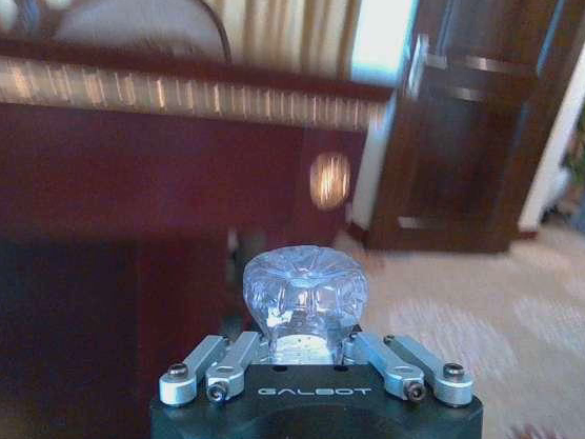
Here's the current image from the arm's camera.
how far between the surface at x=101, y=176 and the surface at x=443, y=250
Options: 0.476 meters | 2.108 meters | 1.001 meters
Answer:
2.108 meters
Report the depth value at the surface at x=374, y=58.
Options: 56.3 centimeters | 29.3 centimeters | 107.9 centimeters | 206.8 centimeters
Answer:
206.8 centimeters
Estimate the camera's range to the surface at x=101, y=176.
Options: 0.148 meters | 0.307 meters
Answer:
0.307 meters
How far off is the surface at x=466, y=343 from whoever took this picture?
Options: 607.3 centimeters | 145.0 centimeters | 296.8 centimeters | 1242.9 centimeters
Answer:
145.0 centimeters
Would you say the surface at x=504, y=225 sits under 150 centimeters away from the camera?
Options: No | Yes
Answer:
No
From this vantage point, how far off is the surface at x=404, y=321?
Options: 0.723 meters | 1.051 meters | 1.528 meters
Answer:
1.528 meters
